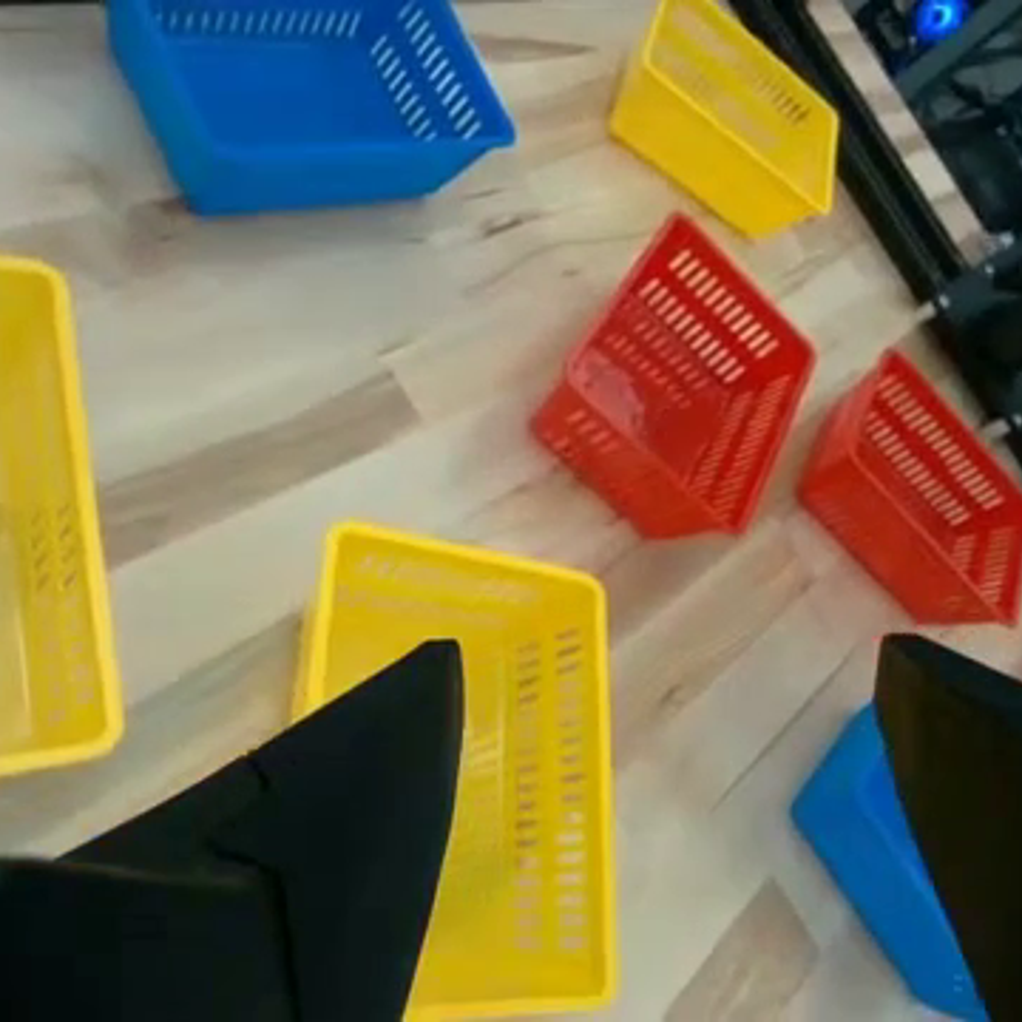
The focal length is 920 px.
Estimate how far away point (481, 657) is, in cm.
37.9
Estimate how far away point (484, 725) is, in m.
0.373
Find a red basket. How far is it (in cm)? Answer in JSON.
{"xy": [662, 421], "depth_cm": 50.3}
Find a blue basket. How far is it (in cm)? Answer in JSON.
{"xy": [322, 103], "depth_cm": 44.1}
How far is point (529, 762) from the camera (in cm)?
36.0
